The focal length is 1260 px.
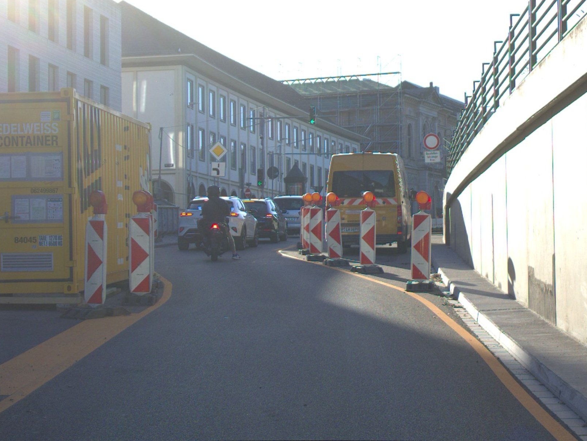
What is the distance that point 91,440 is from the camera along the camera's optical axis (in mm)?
7842

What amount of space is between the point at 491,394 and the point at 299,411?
1.68 m

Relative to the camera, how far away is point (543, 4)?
14.6 m

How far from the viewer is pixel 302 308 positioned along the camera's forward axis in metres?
16.8

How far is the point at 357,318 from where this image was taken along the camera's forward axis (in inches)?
612

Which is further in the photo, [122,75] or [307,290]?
[122,75]

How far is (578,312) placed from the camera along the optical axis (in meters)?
12.1

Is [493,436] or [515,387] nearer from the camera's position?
[493,436]

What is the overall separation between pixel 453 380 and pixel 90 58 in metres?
54.3

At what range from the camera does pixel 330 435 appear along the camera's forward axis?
8.03 m

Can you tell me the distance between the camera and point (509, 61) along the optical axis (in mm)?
18528

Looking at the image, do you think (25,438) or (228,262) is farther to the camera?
(228,262)

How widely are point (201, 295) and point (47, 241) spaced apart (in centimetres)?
305

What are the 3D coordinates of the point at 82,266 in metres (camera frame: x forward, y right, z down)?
(16.05, -2.69, 0.59)

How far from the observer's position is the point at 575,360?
419 inches

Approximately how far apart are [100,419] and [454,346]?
5.11 meters

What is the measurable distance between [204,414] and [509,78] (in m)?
10.9

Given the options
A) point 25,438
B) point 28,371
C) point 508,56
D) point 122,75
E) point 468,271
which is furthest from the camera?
point 122,75

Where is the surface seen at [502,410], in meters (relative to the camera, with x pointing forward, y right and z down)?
(8.97, 1.49, 1.35)

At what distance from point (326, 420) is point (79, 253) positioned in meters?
7.67

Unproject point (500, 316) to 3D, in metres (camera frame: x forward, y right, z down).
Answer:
(14.40, 2.37, 1.10)

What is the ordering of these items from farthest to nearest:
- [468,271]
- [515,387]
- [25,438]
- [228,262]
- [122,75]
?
[122,75] > [228,262] > [468,271] > [515,387] > [25,438]

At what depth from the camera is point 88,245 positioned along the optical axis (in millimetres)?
16286
